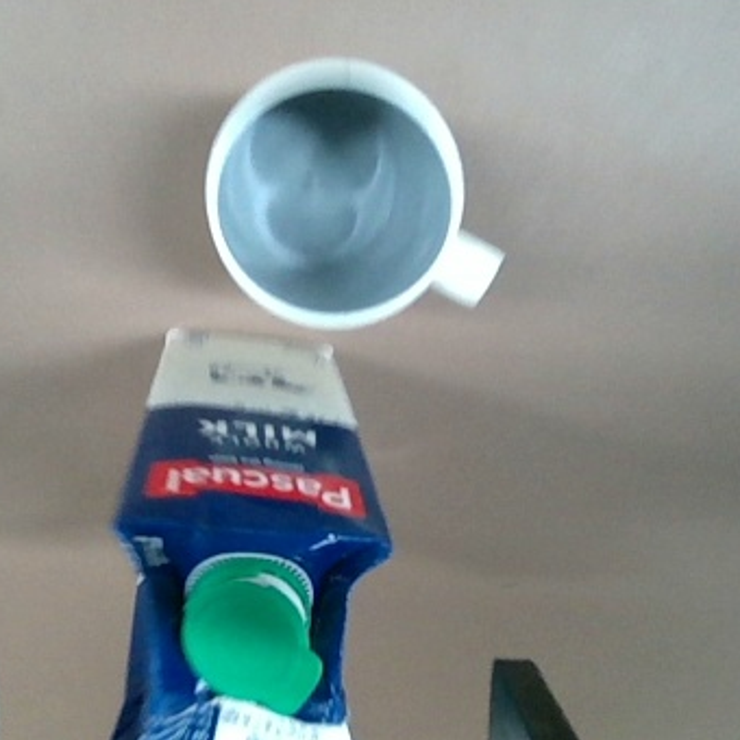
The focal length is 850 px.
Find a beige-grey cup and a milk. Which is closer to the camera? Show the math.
Beige-grey cup: pixel (334, 192), depth ~ 36.2 cm
Milk: pixel (247, 595), depth ~ 19.7 cm
Depths: 19.7 < 36.2
Closer: milk
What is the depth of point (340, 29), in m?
0.346
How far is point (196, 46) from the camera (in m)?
0.345
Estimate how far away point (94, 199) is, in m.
0.361
